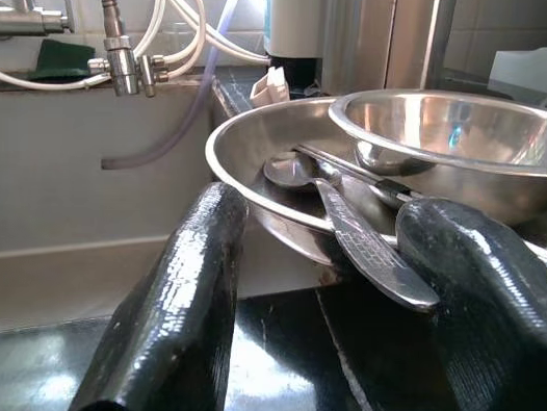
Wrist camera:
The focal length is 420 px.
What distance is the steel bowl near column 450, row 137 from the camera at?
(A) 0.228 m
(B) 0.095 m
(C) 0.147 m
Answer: A
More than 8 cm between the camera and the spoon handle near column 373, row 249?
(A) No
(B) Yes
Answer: B
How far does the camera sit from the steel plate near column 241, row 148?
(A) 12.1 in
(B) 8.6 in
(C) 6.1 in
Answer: B
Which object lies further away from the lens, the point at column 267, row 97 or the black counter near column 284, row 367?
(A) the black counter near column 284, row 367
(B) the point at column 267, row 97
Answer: B
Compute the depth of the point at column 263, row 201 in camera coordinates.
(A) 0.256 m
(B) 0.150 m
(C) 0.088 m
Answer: B
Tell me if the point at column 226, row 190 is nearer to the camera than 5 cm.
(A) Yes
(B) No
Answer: B
